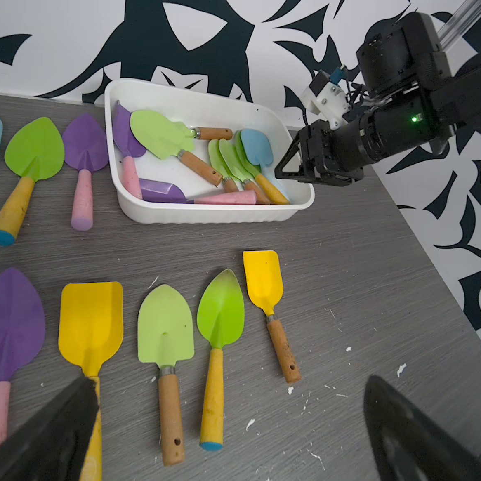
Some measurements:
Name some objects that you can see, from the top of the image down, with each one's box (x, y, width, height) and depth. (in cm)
white plastic bin: [104, 79, 210, 145]; 54.0 cm
purple trowel: [112, 101, 34, 99]; 45.8 cm
purple trowel: [62, 113, 47, 118]; 44.7 cm
purple trowel: [139, 179, 118, 26]; 44.2 cm
yellow shovel: [243, 250, 59, 133]; 44.5 cm
green trowel: [197, 269, 48, 182]; 39.6 cm
green trowel: [137, 285, 57, 181]; 35.7 cm

